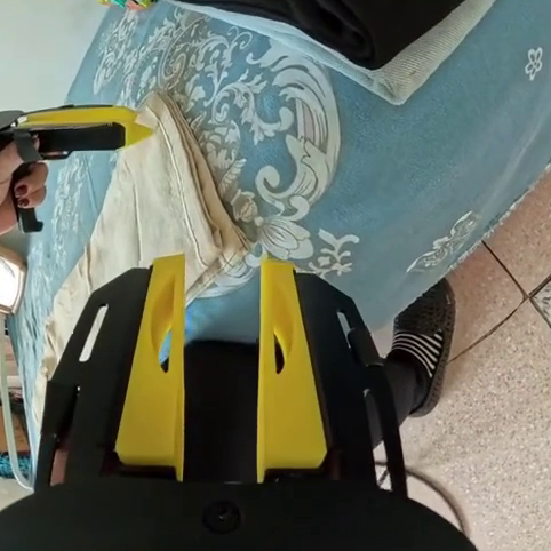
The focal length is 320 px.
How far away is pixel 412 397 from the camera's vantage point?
0.553m

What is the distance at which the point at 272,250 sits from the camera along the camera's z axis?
0.271 meters

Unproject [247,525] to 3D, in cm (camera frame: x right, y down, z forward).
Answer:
(-0.3, 4.2, 4.4)

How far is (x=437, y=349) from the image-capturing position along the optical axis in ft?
2.271

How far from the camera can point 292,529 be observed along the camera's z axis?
0.044 metres

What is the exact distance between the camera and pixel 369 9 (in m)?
0.102

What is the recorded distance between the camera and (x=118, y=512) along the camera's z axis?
1.63 inches

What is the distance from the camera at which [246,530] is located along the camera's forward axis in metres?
0.043

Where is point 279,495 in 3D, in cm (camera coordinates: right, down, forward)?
(0.2, 3.9, 4.9)

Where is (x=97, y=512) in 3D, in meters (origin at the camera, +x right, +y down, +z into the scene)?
(-0.029, 0.041, 0.040)

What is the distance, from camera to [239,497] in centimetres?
4.8

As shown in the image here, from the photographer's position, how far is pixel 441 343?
27.51 inches
